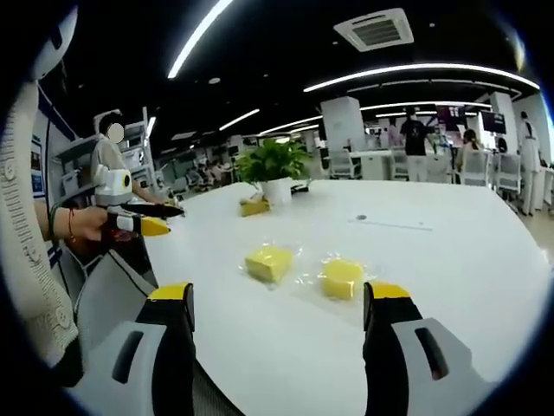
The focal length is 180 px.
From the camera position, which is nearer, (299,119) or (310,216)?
(310,216)

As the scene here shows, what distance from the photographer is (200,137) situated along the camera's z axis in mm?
5162

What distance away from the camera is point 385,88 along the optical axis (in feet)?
13.094

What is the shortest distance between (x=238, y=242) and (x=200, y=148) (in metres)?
5.501

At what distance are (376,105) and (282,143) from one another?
587.6 centimetres

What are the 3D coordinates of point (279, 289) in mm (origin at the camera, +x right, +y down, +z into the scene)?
(2, 168, 339)

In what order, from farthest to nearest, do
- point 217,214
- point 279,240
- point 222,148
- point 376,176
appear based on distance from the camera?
point 222,148, point 376,176, point 217,214, point 279,240

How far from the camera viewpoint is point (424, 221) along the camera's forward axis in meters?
0.437

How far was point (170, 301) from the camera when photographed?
7.9 cm

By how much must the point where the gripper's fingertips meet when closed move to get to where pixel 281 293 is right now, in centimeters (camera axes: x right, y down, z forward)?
(-0.4, 11.5, 19.8)

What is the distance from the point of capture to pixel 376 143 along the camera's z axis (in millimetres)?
4824

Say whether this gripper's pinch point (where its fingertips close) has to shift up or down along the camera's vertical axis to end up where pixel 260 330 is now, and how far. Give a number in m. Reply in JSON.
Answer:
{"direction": "down", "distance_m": 0.147}

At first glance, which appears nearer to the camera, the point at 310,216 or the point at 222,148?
the point at 310,216

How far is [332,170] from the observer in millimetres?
3612

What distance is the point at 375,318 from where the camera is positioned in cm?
6.6

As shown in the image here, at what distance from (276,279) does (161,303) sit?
1.025 feet

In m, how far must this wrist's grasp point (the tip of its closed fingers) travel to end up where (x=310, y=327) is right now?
0.176

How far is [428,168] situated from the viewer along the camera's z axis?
6.734 feet

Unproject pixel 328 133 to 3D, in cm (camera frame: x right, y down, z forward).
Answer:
(151.3, -216.3, 505.6)

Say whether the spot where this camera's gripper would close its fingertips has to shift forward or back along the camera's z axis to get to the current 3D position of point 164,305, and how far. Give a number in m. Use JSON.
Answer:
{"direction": "back", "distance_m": 0.054}

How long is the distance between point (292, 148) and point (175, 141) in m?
5.473

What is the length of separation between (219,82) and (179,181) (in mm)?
3232

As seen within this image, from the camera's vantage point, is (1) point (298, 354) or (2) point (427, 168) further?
(2) point (427, 168)

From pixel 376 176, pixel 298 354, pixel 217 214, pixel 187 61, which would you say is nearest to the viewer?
pixel 298 354

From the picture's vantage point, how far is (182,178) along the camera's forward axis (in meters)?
5.006

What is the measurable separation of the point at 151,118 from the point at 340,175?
453.5 centimetres

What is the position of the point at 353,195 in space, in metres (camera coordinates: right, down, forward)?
(0.366, -0.047, 0.834)
